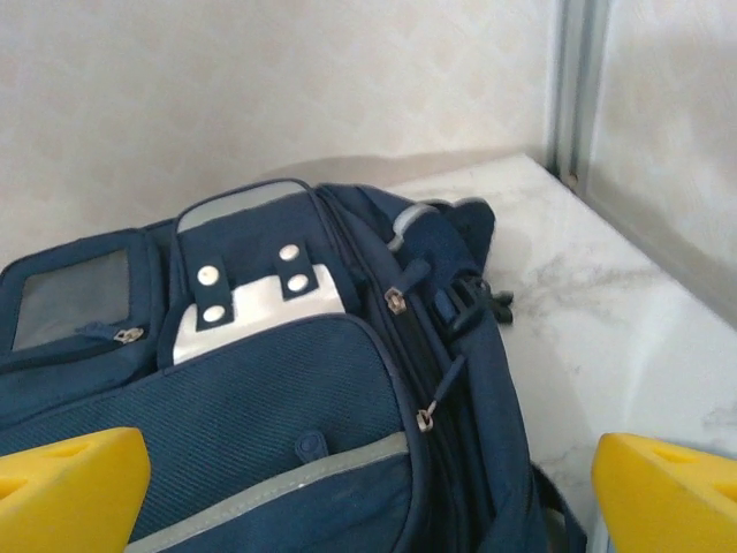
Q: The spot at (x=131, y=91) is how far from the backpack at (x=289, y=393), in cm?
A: 32.3
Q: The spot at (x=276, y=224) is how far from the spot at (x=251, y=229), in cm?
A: 2.1
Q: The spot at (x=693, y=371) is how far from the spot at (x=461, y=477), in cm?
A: 17.1
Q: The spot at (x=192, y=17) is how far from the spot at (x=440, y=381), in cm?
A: 34.9
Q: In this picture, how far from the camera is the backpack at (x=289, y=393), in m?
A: 0.229
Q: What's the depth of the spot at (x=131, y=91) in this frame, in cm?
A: 39.3
